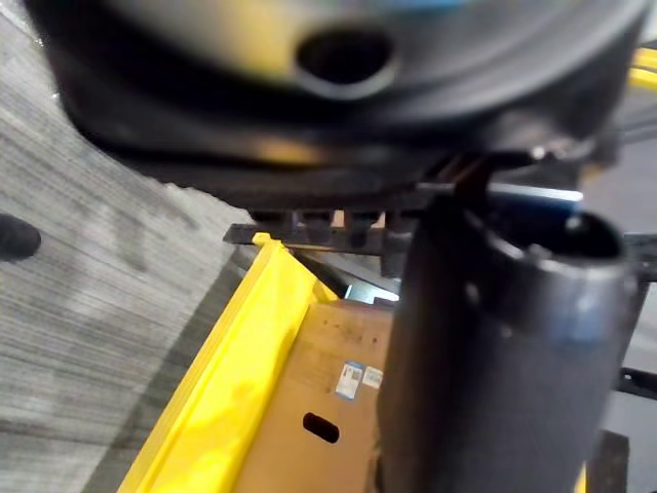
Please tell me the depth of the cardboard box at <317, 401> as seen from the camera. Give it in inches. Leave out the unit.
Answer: 22.8
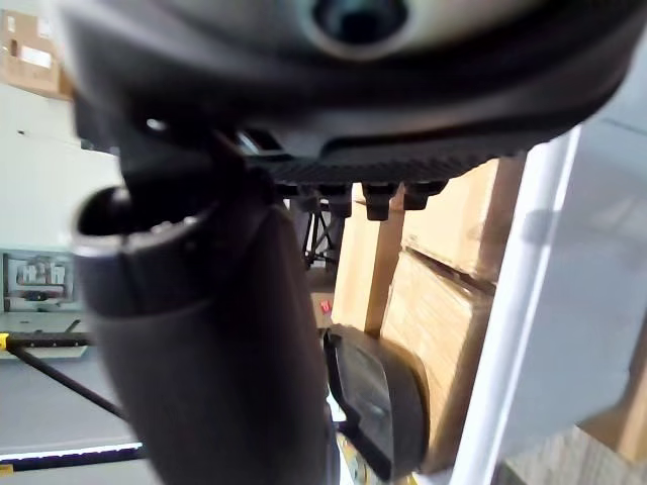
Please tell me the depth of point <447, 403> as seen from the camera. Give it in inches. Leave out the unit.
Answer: 11.8
